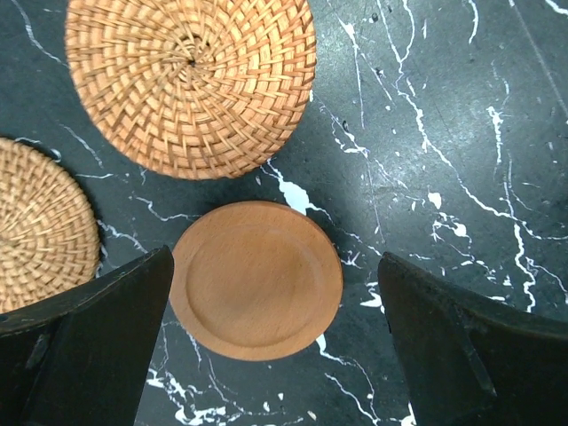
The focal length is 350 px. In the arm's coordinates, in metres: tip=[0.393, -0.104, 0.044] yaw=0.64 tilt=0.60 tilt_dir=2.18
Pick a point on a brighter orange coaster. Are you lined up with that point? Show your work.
Brighter orange coaster: pixel (257, 287)
Where the gripper would land, going straight down: (273, 240)
Error right in the image: about -0.008 m
Error up in the image: about -0.026 m
Image right, in the arm's axes = (cos(yaw), sin(yaw)) = (cos(0.64), sin(0.64)) = (0.802, 0.597)
Image up, in the arm's axes = (-sin(yaw), cos(yaw)) = (-0.597, 0.802)
Move = error right * image right + error up * image up = -0.008 * (0.802, 0.597) + (-0.026) * (-0.597, 0.802) = (0.009, -0.026) m
Goal = tip + move = (0.393, -0.104) + (0.009, -0.026) = (0.402, -0.130) m
Length of the move = sqrt(0.009^2 + (-0.026)^2) = 0.028 m
Lined up (within 0.02 m)? 0.028 >= 0.02, so no
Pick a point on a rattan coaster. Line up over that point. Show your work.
Rattan coaster: pixel (196, 86)
Where the gripper would land, going straight down: (273, 240)
Error right in the image: about -0.034 m
Error up in the image: about 0.071 m
Image right, in the arm's axes = (cos(yaw), sin(yaw)) = (cos(0.64), sin(0.64)) = (0.802, 0.597)
Image up, in the arm's axes = (-sin(yaw), cos(yaw)) = (-0.597, 0.802)
Move = error right * image right + error up * image up = -0.034 * (0.802, 0.597) + 0.071 * (-0.597, 0.802) = (-0.070, 0.037) m
Goal = tip + move = (0.393, -0.104) + (-0.070, 0.037) = (0.323, -0.067) m
Length of the move = sqrt((-0.070)^2 + 0.037^2) = 0.079 m
Already lined up (within 0.02 m)? 0.079 >= 0.02, so no
